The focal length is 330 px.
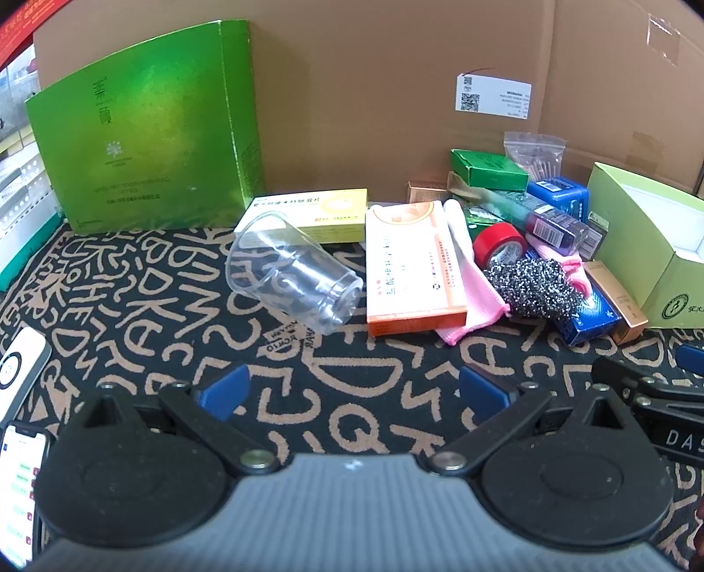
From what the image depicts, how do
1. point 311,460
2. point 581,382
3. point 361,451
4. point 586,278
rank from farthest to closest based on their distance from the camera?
point 586,278
point 581,382
point 361,451
point 311,460

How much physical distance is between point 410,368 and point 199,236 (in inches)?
9.70

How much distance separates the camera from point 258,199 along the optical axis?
0.324m

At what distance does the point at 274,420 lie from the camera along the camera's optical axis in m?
0.175

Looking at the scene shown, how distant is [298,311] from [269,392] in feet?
0.177

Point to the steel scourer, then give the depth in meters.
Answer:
(535, 286), 0.201 meters

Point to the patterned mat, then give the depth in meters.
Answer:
(132, 308), 0.233 meters

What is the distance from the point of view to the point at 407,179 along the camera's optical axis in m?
0.343

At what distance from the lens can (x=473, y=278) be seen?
0.756ft

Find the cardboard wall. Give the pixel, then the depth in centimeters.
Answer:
(374, 88), 27.6 centimeters

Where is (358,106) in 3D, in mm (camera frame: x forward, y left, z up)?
(291, -6, 178)

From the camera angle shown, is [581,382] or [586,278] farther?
[586,278]

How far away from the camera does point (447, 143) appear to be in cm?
30.9

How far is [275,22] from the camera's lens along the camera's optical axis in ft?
0.756

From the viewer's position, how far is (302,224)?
27.7 cm

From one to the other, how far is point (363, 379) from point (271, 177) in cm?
26.1

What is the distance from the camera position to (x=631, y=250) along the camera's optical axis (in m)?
0.222

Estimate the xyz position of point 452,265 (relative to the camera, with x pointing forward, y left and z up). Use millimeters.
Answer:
(223, -70, 14)

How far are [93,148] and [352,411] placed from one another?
1.162 ft

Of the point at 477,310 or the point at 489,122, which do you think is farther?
the point at 489,122
